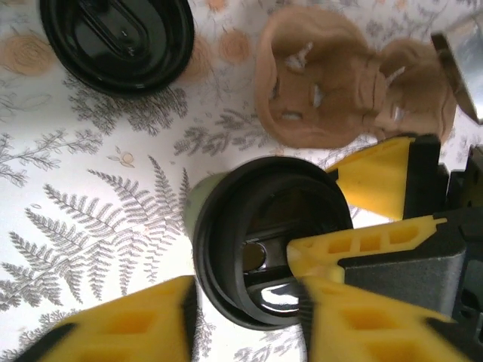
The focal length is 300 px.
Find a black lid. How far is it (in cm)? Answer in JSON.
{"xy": [126, 48], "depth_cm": 19.9}
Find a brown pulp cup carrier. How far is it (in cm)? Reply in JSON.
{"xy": [346, 90], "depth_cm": 25.2}
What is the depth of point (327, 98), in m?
0.271
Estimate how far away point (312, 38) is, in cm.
23.4
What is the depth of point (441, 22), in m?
0.338
